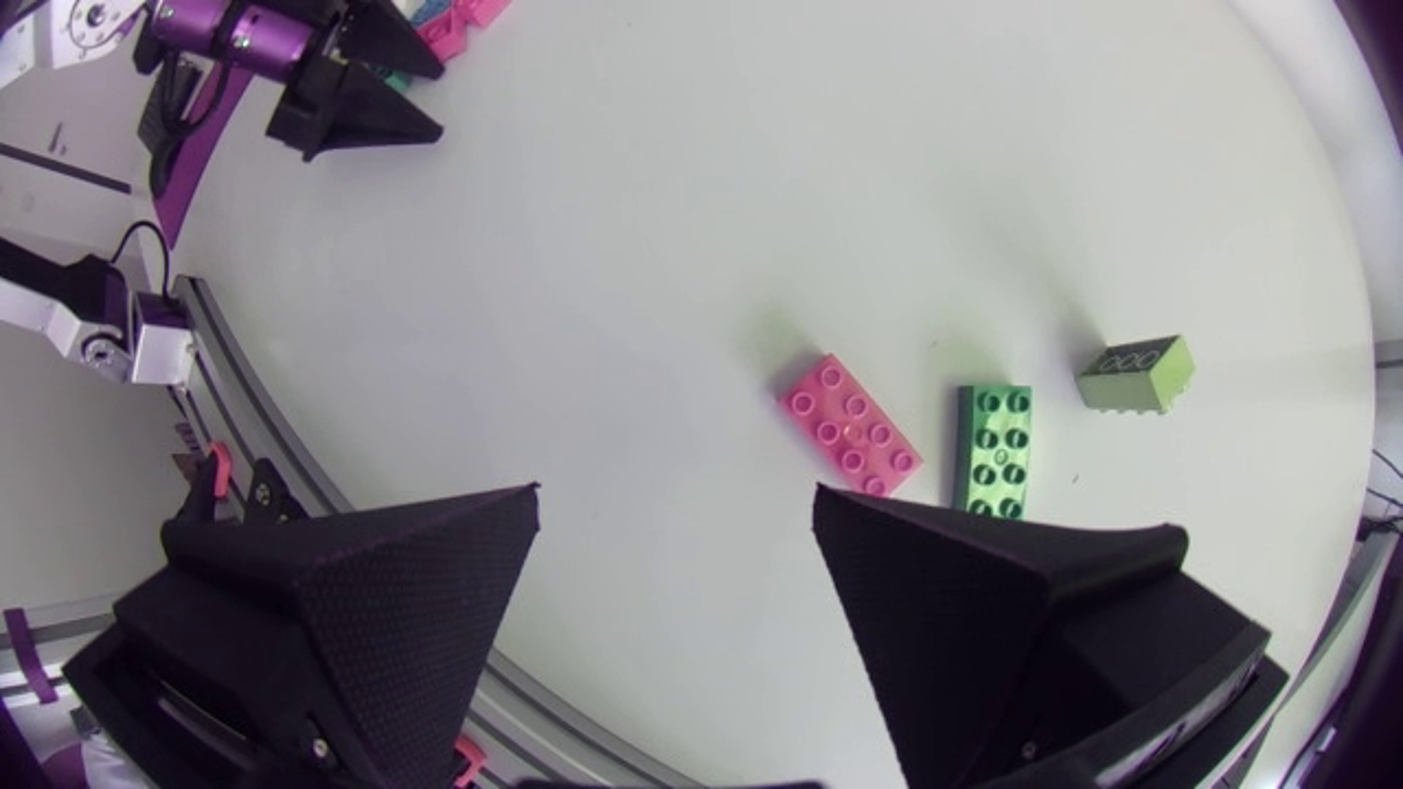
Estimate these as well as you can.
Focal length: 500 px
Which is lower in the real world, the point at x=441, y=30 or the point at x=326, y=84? point at x=441, y=30
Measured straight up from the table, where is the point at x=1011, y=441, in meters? 0.022
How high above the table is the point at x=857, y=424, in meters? 0.021
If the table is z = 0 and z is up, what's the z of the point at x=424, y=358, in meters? 0.000
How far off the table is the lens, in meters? 0.228
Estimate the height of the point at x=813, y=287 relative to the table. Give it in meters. 0.000
